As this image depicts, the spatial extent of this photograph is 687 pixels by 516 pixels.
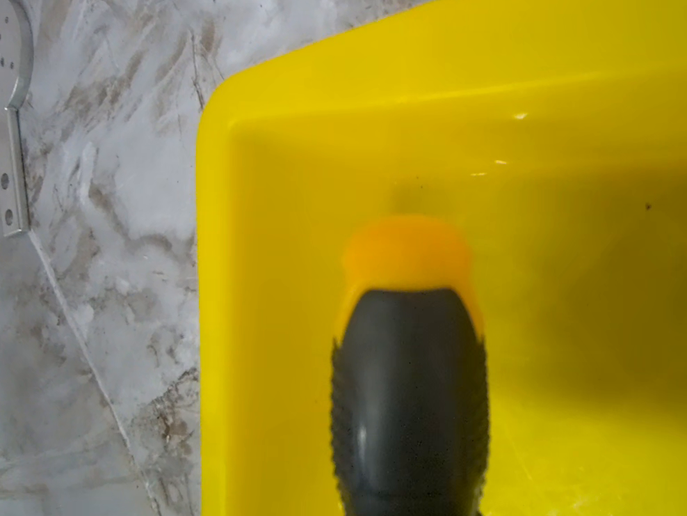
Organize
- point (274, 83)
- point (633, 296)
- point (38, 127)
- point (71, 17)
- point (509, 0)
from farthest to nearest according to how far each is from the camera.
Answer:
point (38, 127), point (71, 17), point (633, 296), point (274, 83), point (509, 0)

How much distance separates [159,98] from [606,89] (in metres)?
0.214

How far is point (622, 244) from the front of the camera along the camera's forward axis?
11.9 centimetres

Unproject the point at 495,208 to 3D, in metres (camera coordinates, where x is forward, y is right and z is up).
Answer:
(0.139, 0.047, 0.014)

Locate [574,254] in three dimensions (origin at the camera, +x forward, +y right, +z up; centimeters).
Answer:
(12.6, 6.7, 0.1)

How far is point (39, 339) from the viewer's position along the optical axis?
0.300 meters

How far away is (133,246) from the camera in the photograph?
248mm

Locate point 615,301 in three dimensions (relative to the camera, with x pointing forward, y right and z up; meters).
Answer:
(0.120, 0.076, -0.012)

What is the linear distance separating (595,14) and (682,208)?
74mm

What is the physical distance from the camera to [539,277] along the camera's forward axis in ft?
0.433

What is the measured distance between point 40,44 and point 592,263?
0.311 m

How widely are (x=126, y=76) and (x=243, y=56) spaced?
3.04 inches

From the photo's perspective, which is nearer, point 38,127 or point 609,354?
point 609,354

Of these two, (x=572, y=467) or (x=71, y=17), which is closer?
(x=572, y=467)

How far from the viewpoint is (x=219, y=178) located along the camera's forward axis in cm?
10.5

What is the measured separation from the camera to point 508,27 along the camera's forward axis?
0.229ft

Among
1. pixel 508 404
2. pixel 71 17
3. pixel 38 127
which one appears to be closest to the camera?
pixel 508 404

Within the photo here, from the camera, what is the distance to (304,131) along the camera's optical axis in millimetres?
102

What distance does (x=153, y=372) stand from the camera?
24.1 cm

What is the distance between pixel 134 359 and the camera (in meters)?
0.249

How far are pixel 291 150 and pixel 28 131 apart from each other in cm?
25.6

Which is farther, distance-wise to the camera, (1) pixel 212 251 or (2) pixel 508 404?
(2) pixel 508 404

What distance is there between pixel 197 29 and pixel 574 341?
19.7 cm
